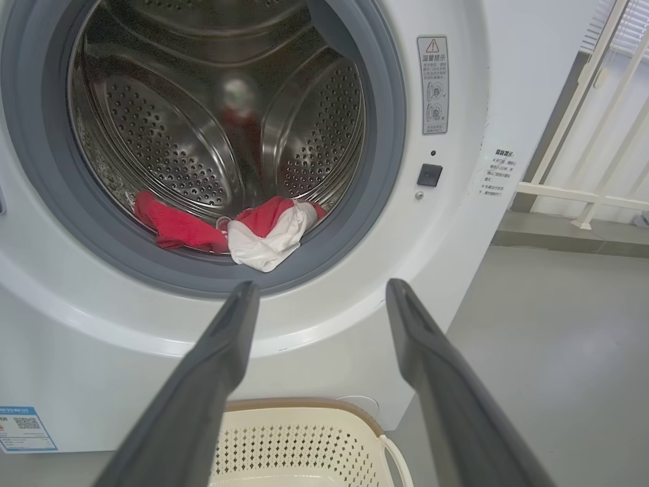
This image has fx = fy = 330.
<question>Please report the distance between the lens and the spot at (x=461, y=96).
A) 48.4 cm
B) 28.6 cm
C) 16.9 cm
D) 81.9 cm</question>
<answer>B</answer>
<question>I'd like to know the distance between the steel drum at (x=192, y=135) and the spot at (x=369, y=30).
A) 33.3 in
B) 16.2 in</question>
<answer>B</answer>
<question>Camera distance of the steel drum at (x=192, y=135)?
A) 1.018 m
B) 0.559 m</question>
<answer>B</answer>
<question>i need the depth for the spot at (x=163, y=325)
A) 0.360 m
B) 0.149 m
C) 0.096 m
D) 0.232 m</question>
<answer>A</answer>
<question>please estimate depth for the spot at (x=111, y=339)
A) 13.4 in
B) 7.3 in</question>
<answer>A</answer>
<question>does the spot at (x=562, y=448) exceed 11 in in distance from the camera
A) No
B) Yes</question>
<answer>B</answer>
